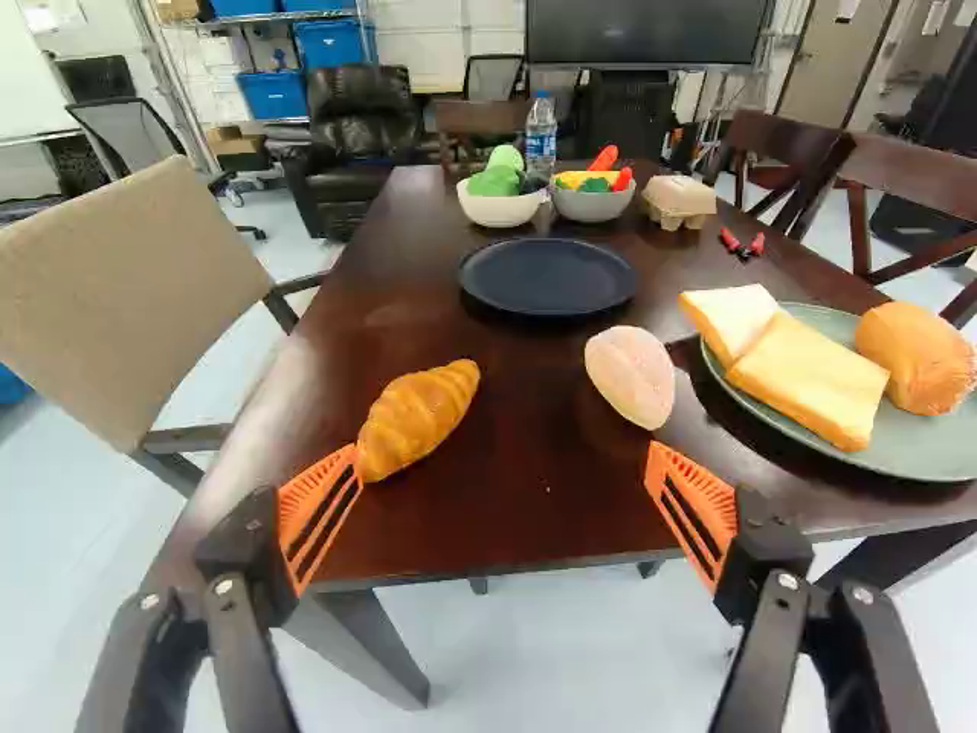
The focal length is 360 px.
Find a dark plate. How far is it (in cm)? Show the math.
Location: (547, 278)
Endpoints: (460, 281), (635, 281)
Span in the image = 635 - 460 = 175 px
Actual span ~ 24.5 cm
Depth = focal length * actual span / span in the image = 360 * 24.5 / 175 = 50.4 cm
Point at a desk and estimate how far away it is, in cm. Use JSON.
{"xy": [513, 498], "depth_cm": 27.1}
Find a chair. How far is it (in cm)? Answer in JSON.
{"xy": [138, 290], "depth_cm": 49.9}
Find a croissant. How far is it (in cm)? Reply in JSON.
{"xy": [417, 414], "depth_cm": 28.3}
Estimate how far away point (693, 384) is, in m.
0.365
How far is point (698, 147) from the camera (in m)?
3.780
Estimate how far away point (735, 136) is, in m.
0.960
